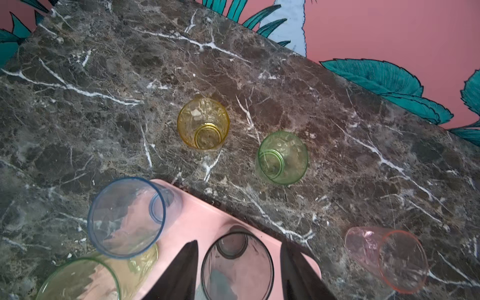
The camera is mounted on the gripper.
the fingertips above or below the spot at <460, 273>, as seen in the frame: above
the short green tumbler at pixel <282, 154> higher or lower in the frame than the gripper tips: higher
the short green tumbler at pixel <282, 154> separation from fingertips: 11 in
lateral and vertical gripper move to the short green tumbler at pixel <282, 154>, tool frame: 4 in right, 3 in down
